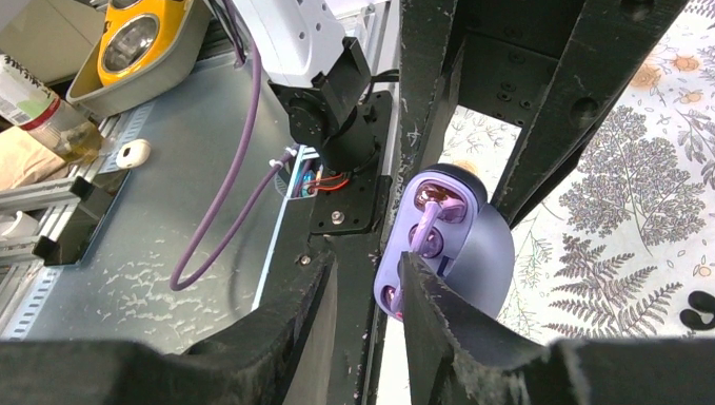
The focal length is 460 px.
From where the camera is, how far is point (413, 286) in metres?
0.115

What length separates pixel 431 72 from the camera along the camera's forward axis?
151 millimetres

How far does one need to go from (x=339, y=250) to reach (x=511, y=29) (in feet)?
1.089

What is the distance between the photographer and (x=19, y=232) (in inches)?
27.50

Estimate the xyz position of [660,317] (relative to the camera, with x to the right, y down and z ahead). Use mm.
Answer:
(216, 82, 314)

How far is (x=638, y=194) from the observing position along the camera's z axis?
14.64 inches

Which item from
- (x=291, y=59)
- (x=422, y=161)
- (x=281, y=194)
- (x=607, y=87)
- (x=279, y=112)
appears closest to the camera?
(x=607, y=87)

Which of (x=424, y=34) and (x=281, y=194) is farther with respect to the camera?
(x=281, y=194)

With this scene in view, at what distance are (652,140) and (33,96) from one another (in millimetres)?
804

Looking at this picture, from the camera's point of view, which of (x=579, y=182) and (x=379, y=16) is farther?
(x=379, y=16)

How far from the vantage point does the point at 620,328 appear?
321 millimetres

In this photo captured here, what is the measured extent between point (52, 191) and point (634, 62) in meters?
0.817

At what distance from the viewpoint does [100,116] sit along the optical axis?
825 millimetres

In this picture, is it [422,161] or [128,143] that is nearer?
[422,161]

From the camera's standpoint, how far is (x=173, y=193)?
2.057ft

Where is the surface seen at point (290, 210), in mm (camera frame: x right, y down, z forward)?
(-75, 9, 517)

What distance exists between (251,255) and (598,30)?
0.436 metres

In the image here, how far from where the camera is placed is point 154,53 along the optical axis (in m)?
0.767

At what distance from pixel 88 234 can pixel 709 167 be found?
723mm

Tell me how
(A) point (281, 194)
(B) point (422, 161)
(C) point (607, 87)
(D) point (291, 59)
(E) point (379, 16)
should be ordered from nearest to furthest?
1. (C) point (607, 87)
2. (B) point (422, 161)
3. (D) point (291, 59)
4. (A) point (281, 194)
5. (E) point (379, 16)

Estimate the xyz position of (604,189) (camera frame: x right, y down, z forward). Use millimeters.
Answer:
(214, -11, 386)

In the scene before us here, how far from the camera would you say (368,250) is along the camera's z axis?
44.6cm

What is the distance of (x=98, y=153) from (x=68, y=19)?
2.180 metres
